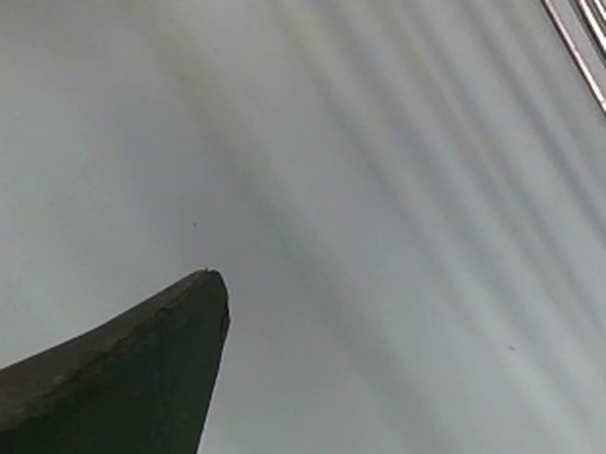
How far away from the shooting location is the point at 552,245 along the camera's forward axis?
0.24m

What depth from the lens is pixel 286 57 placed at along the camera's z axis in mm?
243

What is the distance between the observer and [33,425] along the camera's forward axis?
0.09m

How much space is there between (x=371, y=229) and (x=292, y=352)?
0.05m

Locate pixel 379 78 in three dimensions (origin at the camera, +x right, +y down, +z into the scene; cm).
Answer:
(2.4, -4.7, 23.7)

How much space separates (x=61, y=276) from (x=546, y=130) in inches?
6.86

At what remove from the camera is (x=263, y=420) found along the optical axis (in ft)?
0.92

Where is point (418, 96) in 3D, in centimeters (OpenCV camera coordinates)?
(3.6, -4.1, 23.5)

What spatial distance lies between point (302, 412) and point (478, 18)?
0.15m

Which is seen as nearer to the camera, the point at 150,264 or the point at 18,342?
the point at 150,264

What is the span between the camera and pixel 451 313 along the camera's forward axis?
0.25 m

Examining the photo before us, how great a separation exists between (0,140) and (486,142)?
16.3 cm

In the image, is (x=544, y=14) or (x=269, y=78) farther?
(x=269, y=78)

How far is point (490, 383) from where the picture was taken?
0.25m

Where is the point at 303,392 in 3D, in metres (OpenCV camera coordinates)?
(0.001, 0.058, 0.272)

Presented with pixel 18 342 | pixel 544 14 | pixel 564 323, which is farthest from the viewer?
pixel 18 342

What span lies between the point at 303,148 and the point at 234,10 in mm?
48

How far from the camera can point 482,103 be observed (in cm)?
23.1

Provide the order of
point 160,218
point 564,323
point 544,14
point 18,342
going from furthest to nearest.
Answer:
point 18,342
point 160,218
point 564,323
point 544,14

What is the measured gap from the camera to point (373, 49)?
0.771 feet

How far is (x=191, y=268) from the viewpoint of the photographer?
0.887 ft

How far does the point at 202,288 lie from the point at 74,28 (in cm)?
14.9

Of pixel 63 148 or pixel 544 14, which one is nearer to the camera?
pixel 544 14
